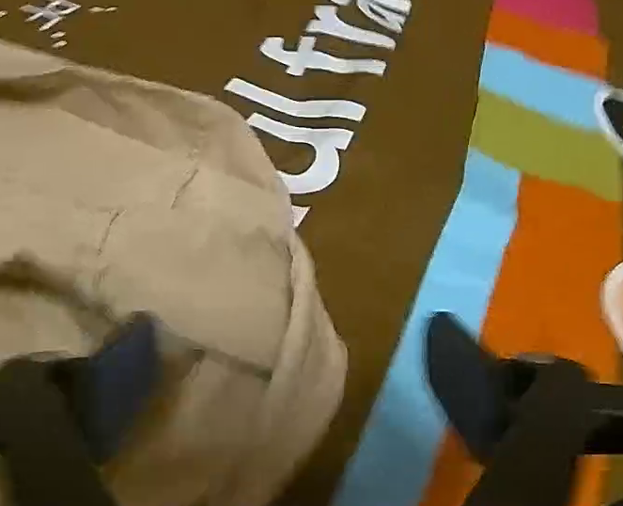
Input: For this image, is the camera closer to pixel (x=593, y=47) or not, when compared with pixel (x=94, y=63)?
Options: No | Yes
Output: No
Input: What's the distance from my viewpoint to pixel (x=444, y=467)?
Options: 41.6 centimeters | 22.7 centimeters | 12.4 centimeters
Output: 22.7 centimeters
Input: How much is the distance from pixel (x=94, y=63) to pixel (x=540, y=217)?
Options: 22.9 centimeters | 43.6 centimeters
Output: 22.9 centimeters
Input: please estimate depth for pixel (x=380, y=429)
Options: 33.2 centimeters | 23.3 centimeters
Output: 23.3 centimeters
Input: Kindly provide the distance between pixel (x=463, y=50) and pixel (x=444, y=467).
Options: 8.0 centimeters | 12.1 centimeters | 18.2 centimeters | 27.3 centimeters
Output: 27.3 centimeters
Input: Pixel (x=380, y=429) to pixel (x=593, y=47), how far?
Options: 17.5 centimeters | 68.8 centimeters | 34.7 centimeters
Output: 34.7 centimeters
Input: Looking at this photo, would you say pixel (x=530, y=68) is nearer to the camera than pixel (x=540, y=217)?
Options: No | Yes
Output: No
